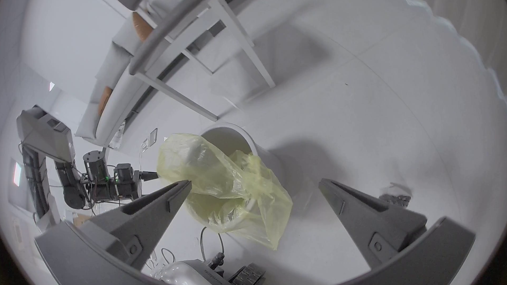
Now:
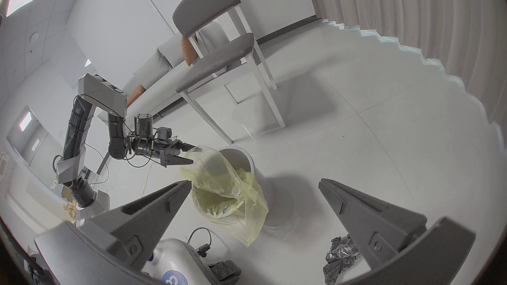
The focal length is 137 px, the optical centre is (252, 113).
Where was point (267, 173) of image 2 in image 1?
[268, 145]
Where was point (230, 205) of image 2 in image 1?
[236, 208]
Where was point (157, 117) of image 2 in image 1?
[133, 114]
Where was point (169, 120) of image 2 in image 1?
[145, 114]
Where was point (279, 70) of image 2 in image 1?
[253, 26]
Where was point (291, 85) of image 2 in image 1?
[270, 39]
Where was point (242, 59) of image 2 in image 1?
[204, 5]
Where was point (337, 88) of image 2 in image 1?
[325, 32]
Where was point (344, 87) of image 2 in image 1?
[332, 30]
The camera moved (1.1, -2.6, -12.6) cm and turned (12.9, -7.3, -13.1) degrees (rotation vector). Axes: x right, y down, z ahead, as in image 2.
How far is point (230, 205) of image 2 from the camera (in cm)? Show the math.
Match in image 1: (236, 208)
Lens distortion: too large to triangulate
Depth by eye ≈ 30.2 cm
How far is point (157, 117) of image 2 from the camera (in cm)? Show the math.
Match in image 1: (133, 114)
Lens distortion: too large to triangulate
Depth by eye ≈ 199.0 cm
